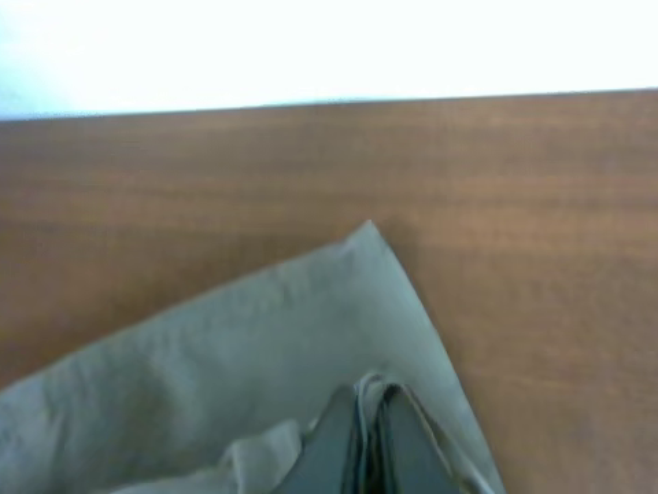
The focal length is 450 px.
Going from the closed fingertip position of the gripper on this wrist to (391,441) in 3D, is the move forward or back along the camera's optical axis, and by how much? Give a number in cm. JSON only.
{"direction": "back", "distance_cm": 2.7}

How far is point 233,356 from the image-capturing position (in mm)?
360

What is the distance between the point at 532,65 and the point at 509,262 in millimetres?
166

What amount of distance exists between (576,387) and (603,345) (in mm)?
33

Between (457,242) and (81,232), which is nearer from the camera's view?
(457,242)

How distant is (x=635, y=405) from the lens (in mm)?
248

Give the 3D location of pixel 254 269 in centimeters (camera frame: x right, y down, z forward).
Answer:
(-6.3, 1.9, 38.8)

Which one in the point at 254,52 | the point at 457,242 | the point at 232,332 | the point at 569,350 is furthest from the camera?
the point at 254,52

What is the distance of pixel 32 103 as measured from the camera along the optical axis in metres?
0.590

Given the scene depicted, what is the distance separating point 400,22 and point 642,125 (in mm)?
203

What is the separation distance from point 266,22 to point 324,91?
8.4 centimetres

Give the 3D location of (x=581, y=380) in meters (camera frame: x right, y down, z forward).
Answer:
(0.157, 0.083, 0.263)

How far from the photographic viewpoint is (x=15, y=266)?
1.638 ft

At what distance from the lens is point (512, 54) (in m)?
0.341

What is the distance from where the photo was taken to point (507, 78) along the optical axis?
1.196 feet

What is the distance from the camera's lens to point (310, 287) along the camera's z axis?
14.23 inches

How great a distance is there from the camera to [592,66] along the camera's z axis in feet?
1.086

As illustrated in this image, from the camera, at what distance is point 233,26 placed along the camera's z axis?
389mm

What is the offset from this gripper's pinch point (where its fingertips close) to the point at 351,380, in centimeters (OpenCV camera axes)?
(0.8, 6.1, 22.2)

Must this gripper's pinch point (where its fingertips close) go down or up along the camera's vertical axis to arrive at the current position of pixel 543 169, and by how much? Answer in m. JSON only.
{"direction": "up", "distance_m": 0.095}

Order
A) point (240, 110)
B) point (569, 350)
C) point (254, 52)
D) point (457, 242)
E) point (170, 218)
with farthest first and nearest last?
point (240, 110)
point (170, 218)
point (254, 52)
point (457, 242)
point (569, 350)

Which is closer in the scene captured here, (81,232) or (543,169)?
(543,169)

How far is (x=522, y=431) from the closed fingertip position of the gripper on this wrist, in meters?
0.217

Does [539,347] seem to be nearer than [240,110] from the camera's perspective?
Yes

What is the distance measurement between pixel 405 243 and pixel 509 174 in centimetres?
9.9

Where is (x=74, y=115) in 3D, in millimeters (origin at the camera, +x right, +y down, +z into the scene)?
(-321, -166, 589)

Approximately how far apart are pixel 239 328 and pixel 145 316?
0.097m
